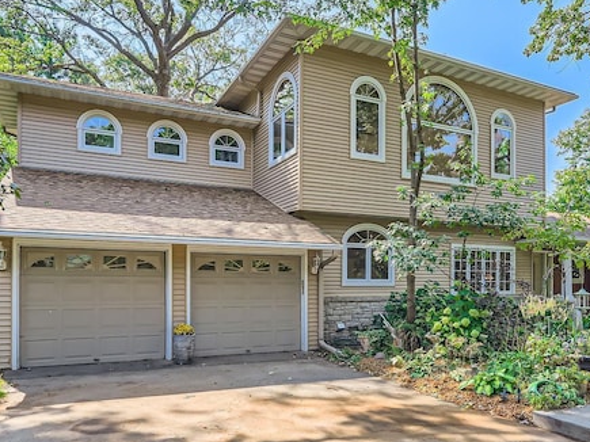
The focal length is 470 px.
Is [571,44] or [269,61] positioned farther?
[269,61]

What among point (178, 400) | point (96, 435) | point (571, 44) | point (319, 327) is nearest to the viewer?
point (96, 435)

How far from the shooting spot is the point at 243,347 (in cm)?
951

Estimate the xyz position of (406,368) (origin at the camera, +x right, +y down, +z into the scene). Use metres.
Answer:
(1.89, 2.49, 7.80)

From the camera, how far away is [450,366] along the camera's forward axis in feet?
24.4

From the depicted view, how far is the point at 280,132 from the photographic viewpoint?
10605 millimetres

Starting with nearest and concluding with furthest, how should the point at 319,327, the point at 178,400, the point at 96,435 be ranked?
the point at 96,435
the point at 178,400
the point at 319,327

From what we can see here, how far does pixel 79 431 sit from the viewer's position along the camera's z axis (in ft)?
16.7

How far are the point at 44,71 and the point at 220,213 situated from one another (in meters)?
12.2

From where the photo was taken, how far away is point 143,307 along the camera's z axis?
889cm

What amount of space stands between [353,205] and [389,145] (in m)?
1.71

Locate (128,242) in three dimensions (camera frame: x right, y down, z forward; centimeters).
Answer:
(-288, 37, 834)

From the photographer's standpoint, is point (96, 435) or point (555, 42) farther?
point (555, 42)

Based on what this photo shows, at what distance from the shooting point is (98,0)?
17.5 metres

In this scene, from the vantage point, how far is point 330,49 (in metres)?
9.77

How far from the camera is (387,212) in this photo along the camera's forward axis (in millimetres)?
10275

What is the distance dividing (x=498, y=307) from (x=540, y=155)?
19.2ft

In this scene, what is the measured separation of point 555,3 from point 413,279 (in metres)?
5.54

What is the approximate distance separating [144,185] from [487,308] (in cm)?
751

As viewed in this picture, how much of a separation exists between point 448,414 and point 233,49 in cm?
1796

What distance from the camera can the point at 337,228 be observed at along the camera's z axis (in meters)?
10.5

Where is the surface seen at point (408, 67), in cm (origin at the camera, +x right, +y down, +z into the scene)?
(216, -290, 868)
